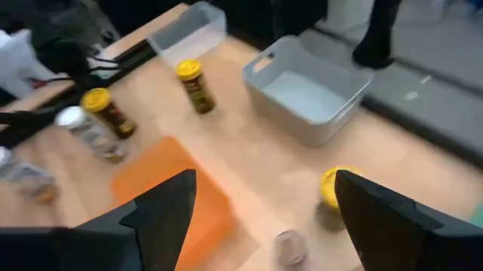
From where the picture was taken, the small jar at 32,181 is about 44 cm away.
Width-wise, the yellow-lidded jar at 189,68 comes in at 4 cm.
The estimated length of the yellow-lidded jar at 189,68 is 11 cm.
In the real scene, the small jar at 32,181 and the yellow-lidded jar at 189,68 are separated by 35 cm, point to point.
